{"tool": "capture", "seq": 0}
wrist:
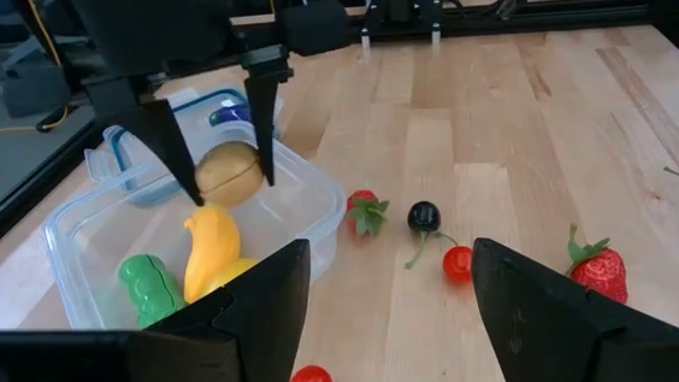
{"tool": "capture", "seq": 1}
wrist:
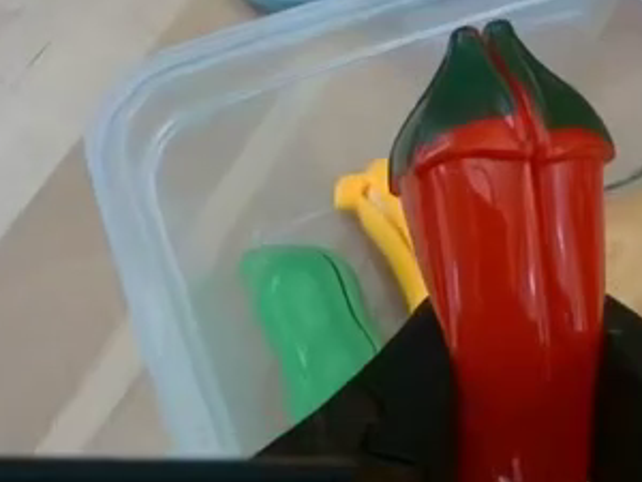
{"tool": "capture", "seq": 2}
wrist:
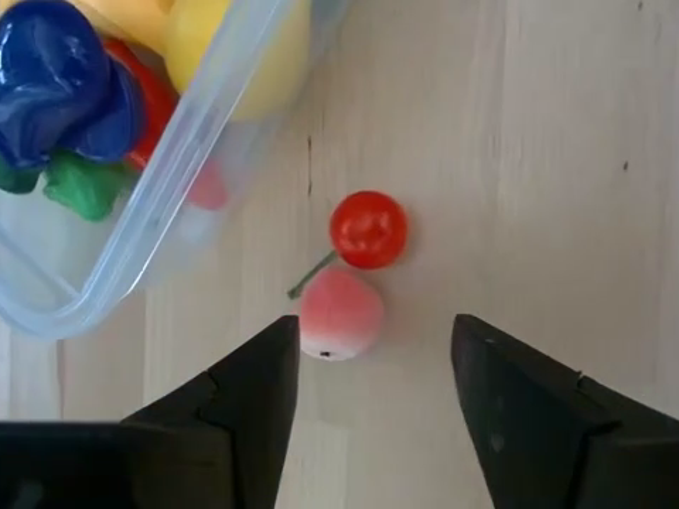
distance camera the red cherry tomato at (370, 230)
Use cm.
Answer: About 14.4 cm from the camera.
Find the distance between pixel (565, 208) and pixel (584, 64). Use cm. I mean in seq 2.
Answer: My estimate is 4.4 cm.
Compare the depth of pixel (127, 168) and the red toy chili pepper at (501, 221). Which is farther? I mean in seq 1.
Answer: The more distant is pixel (127, 168).
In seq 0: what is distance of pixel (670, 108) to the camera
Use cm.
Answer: 37.9 cm or so.
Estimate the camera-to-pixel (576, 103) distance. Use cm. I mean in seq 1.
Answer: Pixel (576, 103) sits about 8.6 cm away.
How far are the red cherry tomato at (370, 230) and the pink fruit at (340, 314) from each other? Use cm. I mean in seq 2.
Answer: It's about 2.8 cm.
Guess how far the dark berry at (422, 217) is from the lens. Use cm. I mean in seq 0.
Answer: Somewhere near 29.7 cm.
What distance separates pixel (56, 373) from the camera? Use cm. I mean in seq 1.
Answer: That's 21.1 cm.
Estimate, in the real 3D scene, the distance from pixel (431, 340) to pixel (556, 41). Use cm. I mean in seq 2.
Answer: About 10.3 cm.
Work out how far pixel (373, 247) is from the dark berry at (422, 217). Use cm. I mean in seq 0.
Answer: Close to 4.5 cm.
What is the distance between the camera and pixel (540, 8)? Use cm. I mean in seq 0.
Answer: It's about 56.8 cm away.
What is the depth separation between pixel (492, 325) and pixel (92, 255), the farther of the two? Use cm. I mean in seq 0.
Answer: Looks like 25.5 cm.
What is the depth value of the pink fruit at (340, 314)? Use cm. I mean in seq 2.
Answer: The camera is 14.2 cm from the pink fruit at (340, 314).
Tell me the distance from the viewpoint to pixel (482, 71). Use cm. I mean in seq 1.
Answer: The camera is 8.8 cm from pixel (482, 71).
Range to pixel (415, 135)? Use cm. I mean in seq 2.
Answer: The depth is 15.8 cm.
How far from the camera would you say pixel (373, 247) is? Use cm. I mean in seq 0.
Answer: It's roughly 30.5 cm from the lens.
